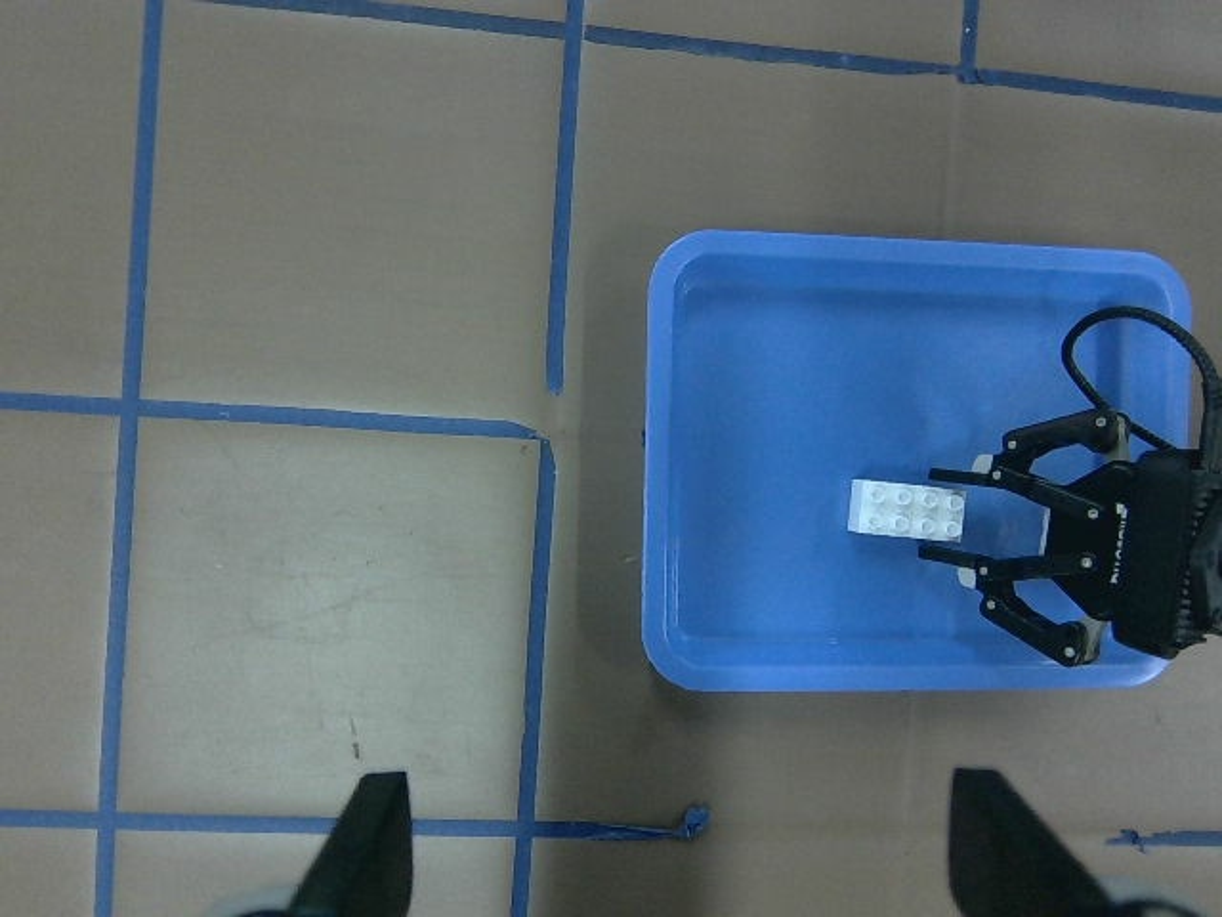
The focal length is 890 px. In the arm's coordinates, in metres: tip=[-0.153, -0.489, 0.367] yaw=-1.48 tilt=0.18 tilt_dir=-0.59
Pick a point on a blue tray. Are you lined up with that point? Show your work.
Blue tray: pixel (821, 362)
Where the gripper would land: (573, 573)
Error right in the image ≈ 0.156 m
Error up in the image ≈ 0.126 m
Image right, in the arm's axes = (cos(yaw), sin(yaw)) = (cos(-1.48), sin(-1.48)) = (0.091, -0.996)
Image up, in the arm's axes = (-sin(yaw), cos(yaw)) = (0.996, 0.091)
Move = error right × image right + error up × image up = 0.156 × (0.091, -0.996) + 0.126 × (0.996, 0.091) = (0.140, -0.144) m
Target = tip + move = (-0.153, -0.489) + (0.140, -0.144) = (-0.013, -0.633) m
Length of the move = √(0.140² + (-0.144)²) = 0.201 m
Lined up (within 0.02 m)? 0.201 ≥ 0.02, so no
